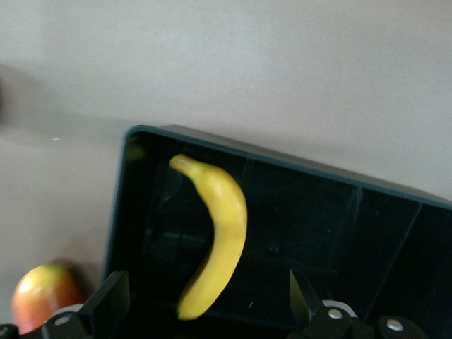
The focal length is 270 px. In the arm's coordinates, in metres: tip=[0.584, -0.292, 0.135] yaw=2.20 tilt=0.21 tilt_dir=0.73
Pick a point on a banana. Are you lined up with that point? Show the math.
Banana: at (220, 192)
Where the gripper would land: (215, 205)
Offset right in the image ~ 0.007 m
Offset up in the image ~ 0.012 m
Image right, in the arm's axes = (cos(yaw), sin(yaw)) = (cos(2.20), sin(2.20)) = (-0.589, 0.808)
Image up, in the arm's axes = (-sin(yaw), cos(yaw)) = (-0.808, -0.589)
Move = offset right * image right + offset up * image up = 0.007 * (-0.589, 0.808) + 0.012 * (-0.808, -0.589) = (-0.014, -0.001) m
Target = tip + move = (0.584, -0.292) + (-0.014, -0.001) = (0.570, -0.293) m
Length of the move = sqrt((-0.014)**2 + (-0.001)**2) = 0.014 m
Lined up (within 0.02 m)? 0.014 < 0.02, so yes
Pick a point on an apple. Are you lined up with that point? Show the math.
Apple: at (47, 289)
Where the gripper would land: (215, 205)
Offset right in the image ~ -0.179 m
Offset up in the image ~ -0.090 m
Image right, in the arm's axes = (cos(yaw), sin(yaw)) = (cos(2.20), sin(2.20)) = (-0.589, 0.808)
Image up, in the arm's axes = (-sin(yaw), cos(yaw)) = (-0.808, -0.589)
Move = offset right * image right + offset up * image up = -0.179 * (-0.589, 0.808) + (-0.090) * (-0.808, -0.589) = (0.178, -0.092) m
Target = tip + move = (0.584, -0.292) + (0.178, -0.092) = (0.762, -0.384) m
Length of the move = sqrt(0.178**2 + (-0.092)**2) = 0.200 m
Lined up (within 0.02 m)? 0.200 >= 0.02, so no
